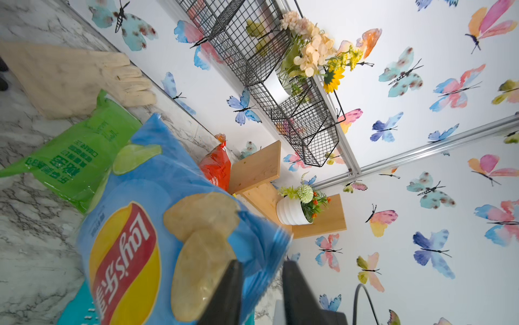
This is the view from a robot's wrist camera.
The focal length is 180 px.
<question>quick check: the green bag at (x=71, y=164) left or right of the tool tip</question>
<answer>For the green bag at (x=71, y=164), it's left.</answer>
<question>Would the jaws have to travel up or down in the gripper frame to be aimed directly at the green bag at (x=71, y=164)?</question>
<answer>For pointing at the green bag at (x=71, y=164), the required vertical shift in the gripper frame is down.</answer>
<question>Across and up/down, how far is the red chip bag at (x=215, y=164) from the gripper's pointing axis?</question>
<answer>You'd move 12.3 cm to the left and 12.7 cm down.</answer>
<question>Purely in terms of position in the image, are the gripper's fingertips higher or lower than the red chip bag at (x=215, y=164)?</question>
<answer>In the image, the gripper's fingertips appear lower than the red chip bag at (x=215, y=164).</answer>
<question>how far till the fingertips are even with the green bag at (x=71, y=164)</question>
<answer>The green bag at (x=71, y=164) is 18.6 cm ahead.</answer>
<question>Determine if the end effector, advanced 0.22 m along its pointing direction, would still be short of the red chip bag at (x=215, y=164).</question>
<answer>Yes</answer>
